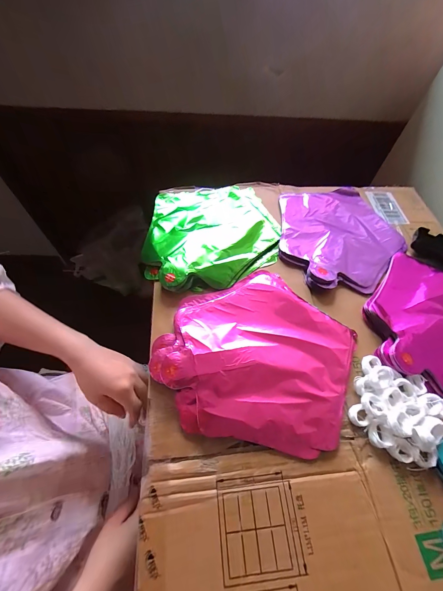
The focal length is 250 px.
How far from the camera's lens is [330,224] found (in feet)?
1.61

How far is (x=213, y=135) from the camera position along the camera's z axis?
0.85 meters

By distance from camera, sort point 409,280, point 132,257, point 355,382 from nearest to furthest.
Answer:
1. point 355,382
2. point 409,280
3. point 132,257

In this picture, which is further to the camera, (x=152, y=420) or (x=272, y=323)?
(x=272, y=323)

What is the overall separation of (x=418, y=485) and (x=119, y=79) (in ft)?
3.05

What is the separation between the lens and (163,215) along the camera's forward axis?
0.49 metres

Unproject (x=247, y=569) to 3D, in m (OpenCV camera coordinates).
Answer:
(0.025, 0.265, 0.245)

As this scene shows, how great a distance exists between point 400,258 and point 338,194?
0.613 ft

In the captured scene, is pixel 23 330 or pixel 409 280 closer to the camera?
pixel 23 330

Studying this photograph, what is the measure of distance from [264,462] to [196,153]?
999mm

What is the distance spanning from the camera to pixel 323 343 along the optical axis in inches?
13.91

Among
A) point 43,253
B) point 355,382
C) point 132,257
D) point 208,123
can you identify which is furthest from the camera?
point 43,253

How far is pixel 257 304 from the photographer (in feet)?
1.26

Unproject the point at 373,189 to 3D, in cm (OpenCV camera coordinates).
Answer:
(36.3, -25.3, 60.1)

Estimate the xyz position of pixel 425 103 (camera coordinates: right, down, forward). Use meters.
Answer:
(0.553, -0.518, 0.683)

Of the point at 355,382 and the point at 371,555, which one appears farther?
the point at 355,382

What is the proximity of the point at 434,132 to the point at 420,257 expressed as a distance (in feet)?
1.62

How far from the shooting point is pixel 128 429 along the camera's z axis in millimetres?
415

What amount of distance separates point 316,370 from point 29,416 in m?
0.37

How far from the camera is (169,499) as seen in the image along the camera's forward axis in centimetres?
27.1

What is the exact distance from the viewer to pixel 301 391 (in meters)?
0.32

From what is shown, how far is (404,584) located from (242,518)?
0.531 ft

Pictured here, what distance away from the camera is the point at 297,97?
3.061ft
